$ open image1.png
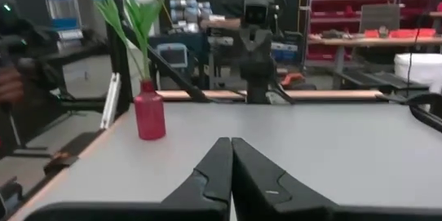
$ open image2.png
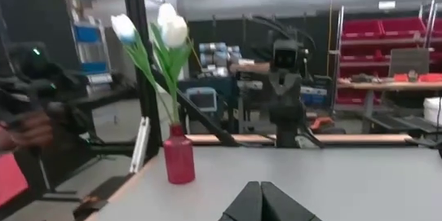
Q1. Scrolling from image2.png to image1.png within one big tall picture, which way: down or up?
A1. down

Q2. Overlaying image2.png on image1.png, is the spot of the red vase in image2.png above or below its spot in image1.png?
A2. below

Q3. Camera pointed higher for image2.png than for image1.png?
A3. yes

